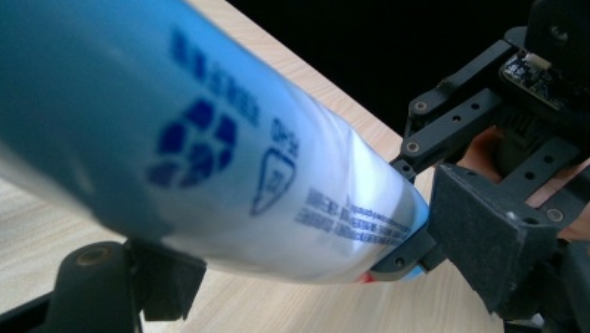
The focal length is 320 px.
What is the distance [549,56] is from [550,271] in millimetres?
108

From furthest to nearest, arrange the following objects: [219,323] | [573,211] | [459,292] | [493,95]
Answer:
[459,292]
[219,323]
[493,95]
[573,211]

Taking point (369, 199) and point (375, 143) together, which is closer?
point (369, 199)

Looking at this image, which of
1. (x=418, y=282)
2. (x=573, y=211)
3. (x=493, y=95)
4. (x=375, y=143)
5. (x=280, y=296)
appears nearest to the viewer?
(x=573, y=211)

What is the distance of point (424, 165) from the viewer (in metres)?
0.143

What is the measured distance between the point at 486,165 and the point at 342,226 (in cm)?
11.4

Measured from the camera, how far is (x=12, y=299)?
0.428 ft

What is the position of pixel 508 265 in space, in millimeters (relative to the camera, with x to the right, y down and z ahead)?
(43, 20, 65)

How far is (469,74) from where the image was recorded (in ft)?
0.487

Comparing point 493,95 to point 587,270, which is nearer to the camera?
point 587,270

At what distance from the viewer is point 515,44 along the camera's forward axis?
0.487 ft

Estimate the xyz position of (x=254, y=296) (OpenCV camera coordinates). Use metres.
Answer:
(-0.023, 0.075, 0.185)

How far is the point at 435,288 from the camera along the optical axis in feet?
0.898

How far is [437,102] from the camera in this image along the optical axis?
14.8 cm

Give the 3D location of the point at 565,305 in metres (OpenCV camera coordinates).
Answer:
(0.052, 0.027, 0.061)

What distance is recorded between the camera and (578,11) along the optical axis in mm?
111

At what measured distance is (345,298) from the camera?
0.218 meters

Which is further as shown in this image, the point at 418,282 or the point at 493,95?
the point at 418,282

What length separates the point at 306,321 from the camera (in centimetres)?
19.0

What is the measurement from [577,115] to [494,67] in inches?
1.62

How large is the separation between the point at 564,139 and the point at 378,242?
0.297ft

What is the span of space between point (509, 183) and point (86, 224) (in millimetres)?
197

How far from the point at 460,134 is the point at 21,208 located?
0.694ft
